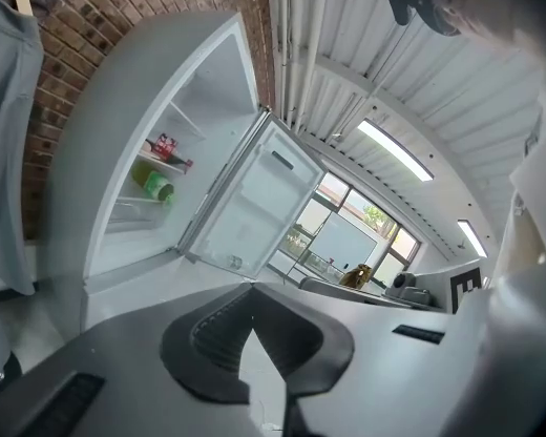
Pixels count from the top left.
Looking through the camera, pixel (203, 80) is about 19.8 inches away.
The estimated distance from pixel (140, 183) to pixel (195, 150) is 12.2 inches.
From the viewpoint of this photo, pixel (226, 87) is 20.2 inches away.
